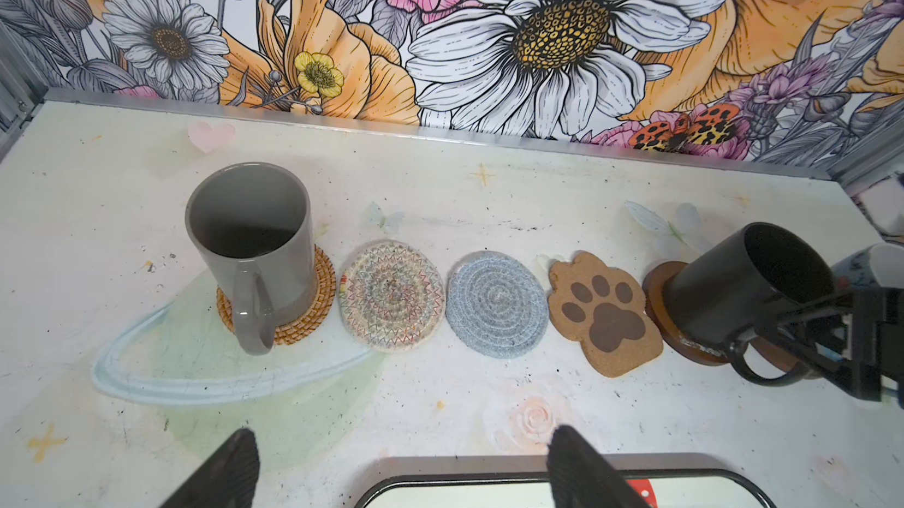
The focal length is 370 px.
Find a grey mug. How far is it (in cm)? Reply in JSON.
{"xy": [264, 265], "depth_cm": 24.1}
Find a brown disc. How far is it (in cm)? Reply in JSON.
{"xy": [297, 329], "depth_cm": 33.1}
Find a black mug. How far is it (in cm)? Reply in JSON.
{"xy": [712, 297], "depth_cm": 34.2}
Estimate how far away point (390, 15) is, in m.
0.407
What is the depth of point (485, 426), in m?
0.316
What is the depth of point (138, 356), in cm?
30.6
